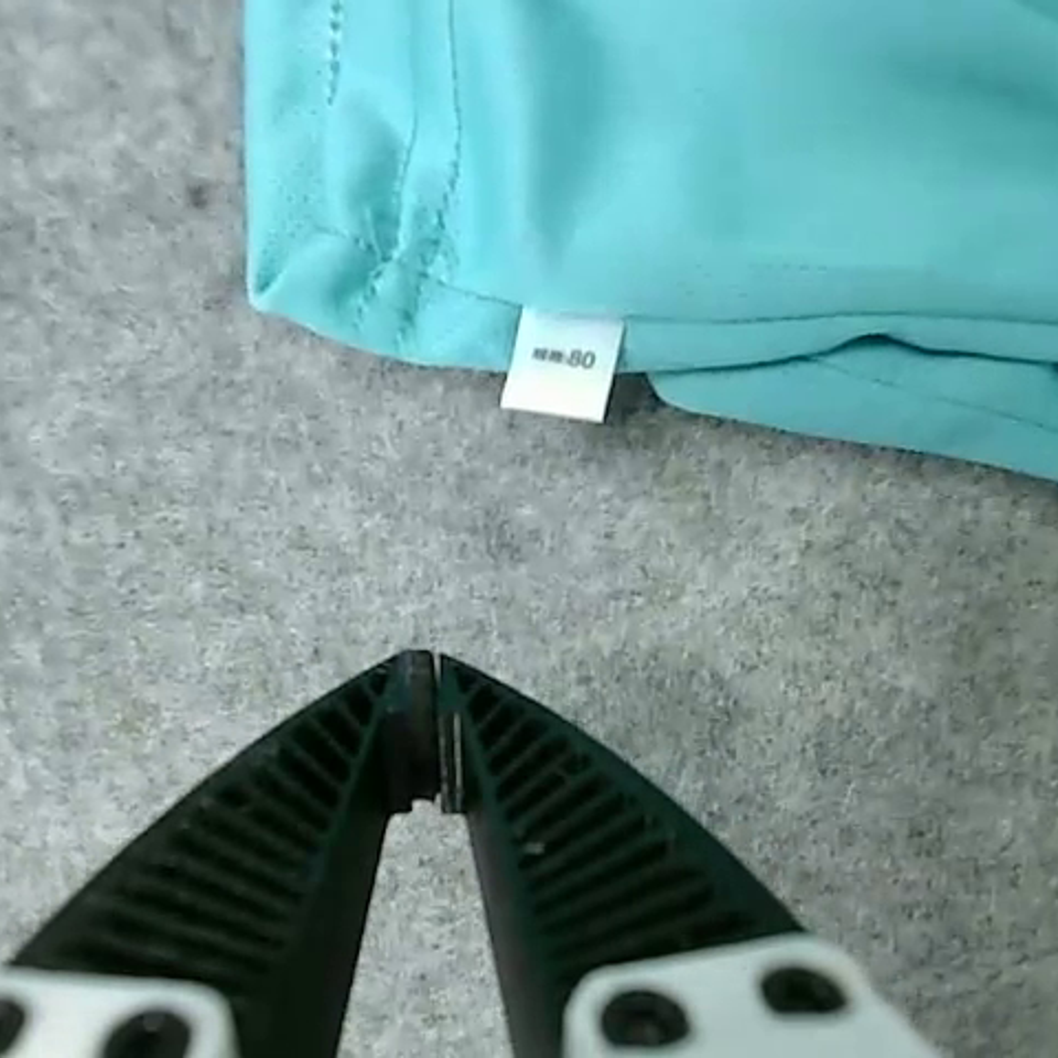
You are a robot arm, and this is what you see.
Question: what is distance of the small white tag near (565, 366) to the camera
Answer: About 138 millimeters.

